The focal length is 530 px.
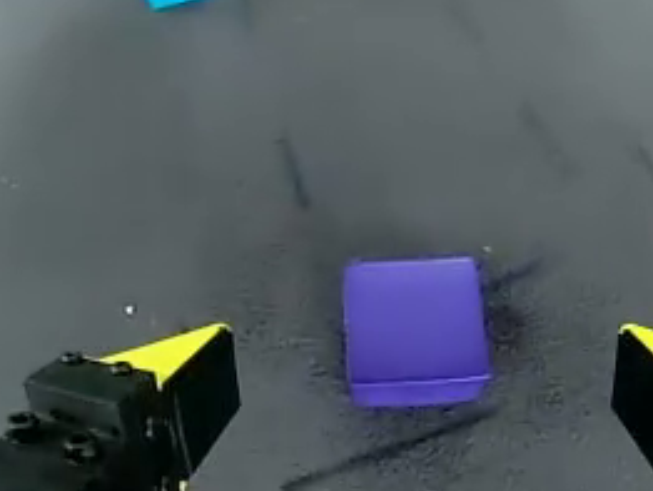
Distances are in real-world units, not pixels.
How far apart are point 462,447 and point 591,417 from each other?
0.035m

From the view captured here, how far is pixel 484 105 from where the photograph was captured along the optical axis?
170mm

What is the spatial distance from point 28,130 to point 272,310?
133 mm

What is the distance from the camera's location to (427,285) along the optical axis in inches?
4.45

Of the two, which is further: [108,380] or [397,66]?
[397,66]

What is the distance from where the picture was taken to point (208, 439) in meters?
0.104

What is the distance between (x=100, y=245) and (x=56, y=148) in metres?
0.052

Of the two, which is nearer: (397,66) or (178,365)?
(178,365)

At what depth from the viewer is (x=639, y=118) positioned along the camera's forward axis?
16.0cm

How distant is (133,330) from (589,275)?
135 millimetres

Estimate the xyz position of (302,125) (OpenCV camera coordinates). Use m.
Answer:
(-0.008, -0.040, 0.175)

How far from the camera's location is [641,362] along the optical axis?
0.087m

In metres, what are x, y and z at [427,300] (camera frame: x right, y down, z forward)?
(0.021, 0.012, 0.112)

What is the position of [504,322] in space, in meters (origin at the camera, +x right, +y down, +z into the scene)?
(0.047, 0.022, 0.137)

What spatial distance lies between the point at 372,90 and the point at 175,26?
0.314 feet

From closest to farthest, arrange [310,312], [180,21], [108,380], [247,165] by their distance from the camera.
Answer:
[108,380]
[310,312]
[247,165]
[180,21]

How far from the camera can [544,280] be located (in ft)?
0.461

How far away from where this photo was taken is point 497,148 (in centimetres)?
16.2

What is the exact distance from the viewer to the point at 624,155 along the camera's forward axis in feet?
0.505

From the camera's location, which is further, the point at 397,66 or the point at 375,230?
the point at 397,66

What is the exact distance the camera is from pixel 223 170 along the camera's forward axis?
0.171 m

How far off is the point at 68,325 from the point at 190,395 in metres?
0.080

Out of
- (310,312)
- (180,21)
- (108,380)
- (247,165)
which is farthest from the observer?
(180,21)
